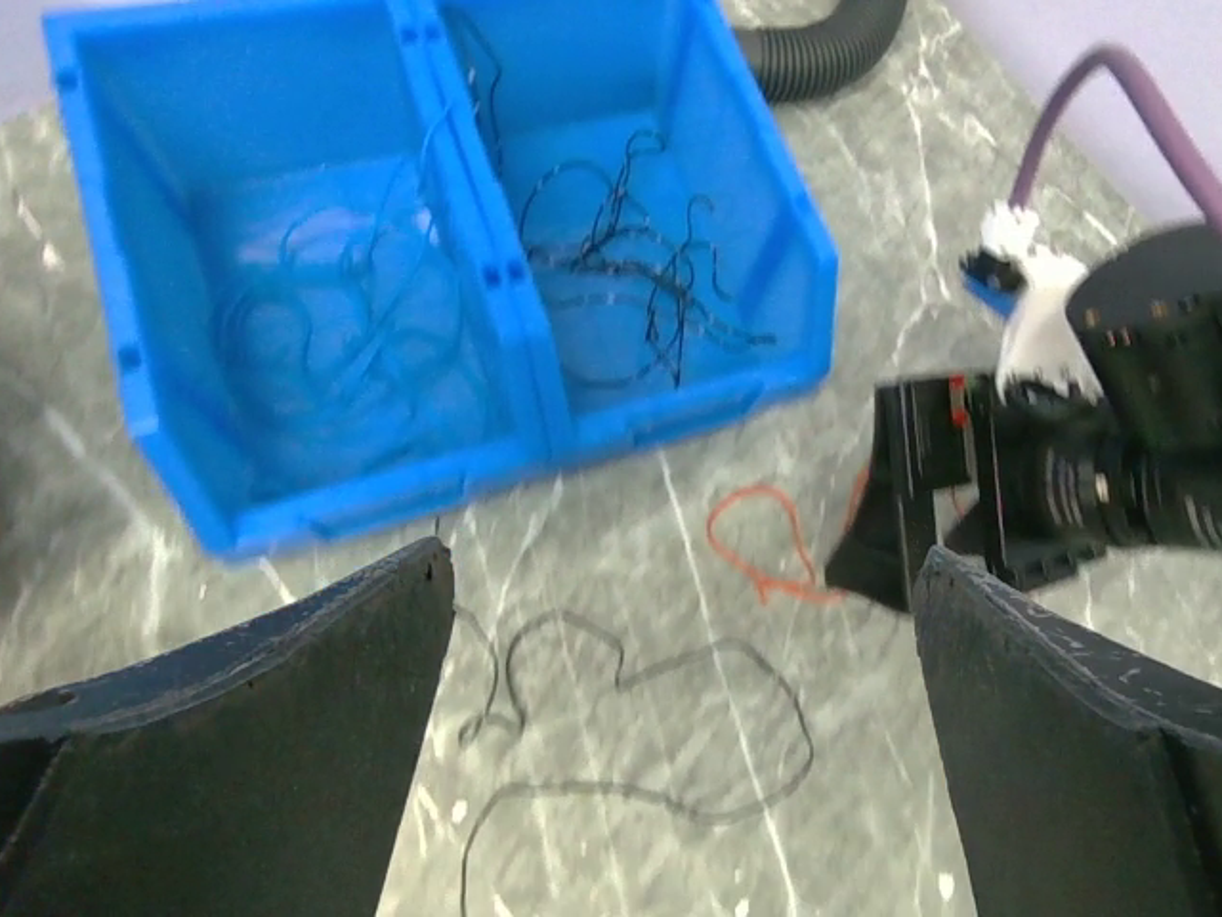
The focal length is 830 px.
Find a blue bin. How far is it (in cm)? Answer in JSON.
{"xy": [674, 413], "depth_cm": 41.4}
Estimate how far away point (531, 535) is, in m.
0.43
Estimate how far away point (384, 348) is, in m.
0.45
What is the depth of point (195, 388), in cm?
36.7
